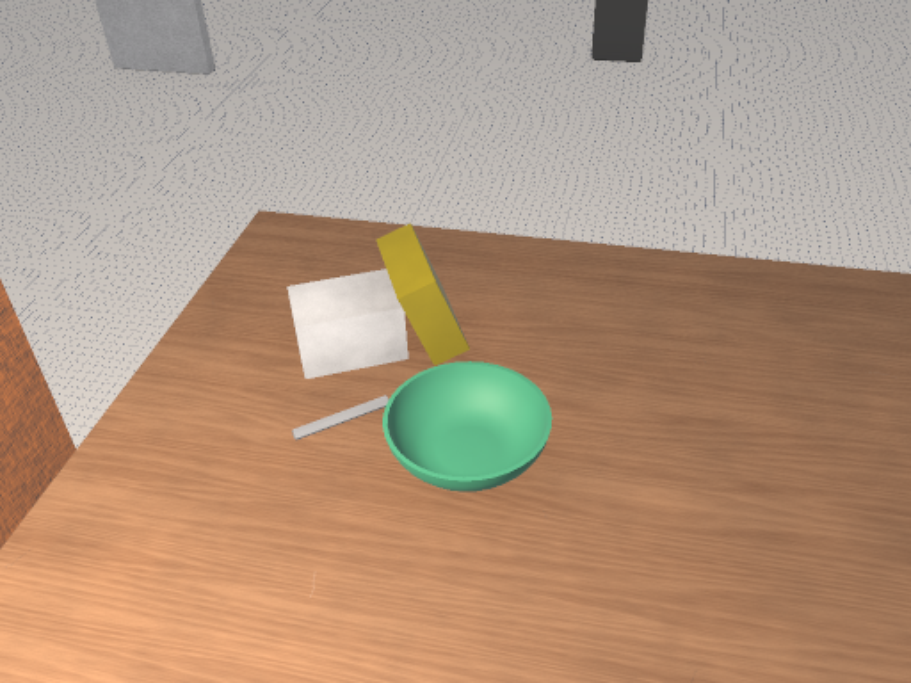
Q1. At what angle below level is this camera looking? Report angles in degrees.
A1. 40

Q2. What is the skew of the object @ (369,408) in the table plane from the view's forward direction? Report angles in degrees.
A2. 64

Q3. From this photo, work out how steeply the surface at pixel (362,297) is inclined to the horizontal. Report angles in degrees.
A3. 0

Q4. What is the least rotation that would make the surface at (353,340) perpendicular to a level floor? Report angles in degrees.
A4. 0

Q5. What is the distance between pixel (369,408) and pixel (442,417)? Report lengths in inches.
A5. 2

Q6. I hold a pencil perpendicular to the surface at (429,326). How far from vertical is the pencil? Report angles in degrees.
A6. 90

